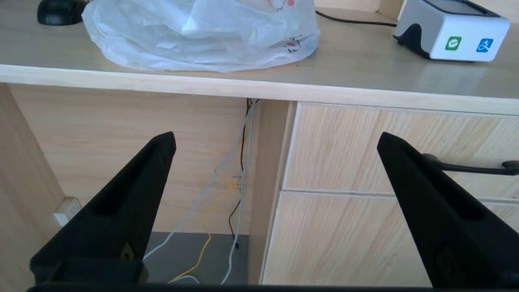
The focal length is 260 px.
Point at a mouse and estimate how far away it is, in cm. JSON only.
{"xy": [60, 12], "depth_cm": 36.3}
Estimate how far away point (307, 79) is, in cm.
28.1
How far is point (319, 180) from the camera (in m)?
0.355
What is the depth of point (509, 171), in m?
0.305
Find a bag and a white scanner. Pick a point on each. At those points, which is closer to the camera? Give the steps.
Bag: pixel (222, 36), depth ≈ 25.2 cm
White scanner: pixel (449, 29), depth ≈ 32.0 cm
Depths: 25.2 < 32.0
Closer to the camera: bag
